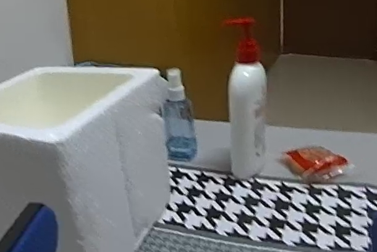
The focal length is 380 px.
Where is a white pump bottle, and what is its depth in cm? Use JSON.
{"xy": [248, 110], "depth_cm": 45.1}
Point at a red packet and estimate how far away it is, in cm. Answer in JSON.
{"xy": [315, 163], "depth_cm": 46.8}
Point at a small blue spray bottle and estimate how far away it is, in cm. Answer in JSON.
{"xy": [179, 126], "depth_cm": 52.8}
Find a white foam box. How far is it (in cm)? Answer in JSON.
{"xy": [59, 166], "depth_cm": 24.5}
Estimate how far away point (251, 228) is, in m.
0.391
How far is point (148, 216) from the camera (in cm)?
38.4
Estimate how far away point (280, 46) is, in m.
4.056
